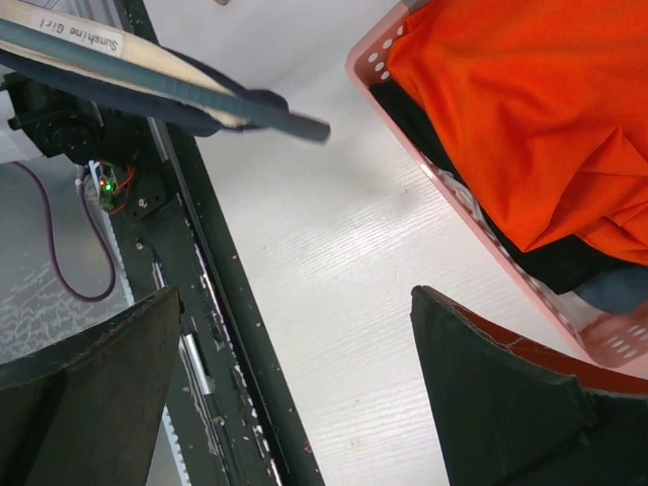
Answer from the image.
Q: Compare the white label and the pink basket at (x=637, y=343): which one is farther from the gripper's fingertips?
A: The pink basket.
Q: Can you tell me whether moving the gripper 6.4 centimeters forward would leave its fingertips short of the orange garment at (x=568, y=90)? Reply YES or NO.
A: YES.
Q: Which direction, right or left, would a robot push the orange garment at (x=568, y=90) to get it to the white label?
A: Left.
Q: For reaching the orange garment at (x=568, y=90), does the pink basket at (x=637, y=343) go up or down in the picture?
A: Up.
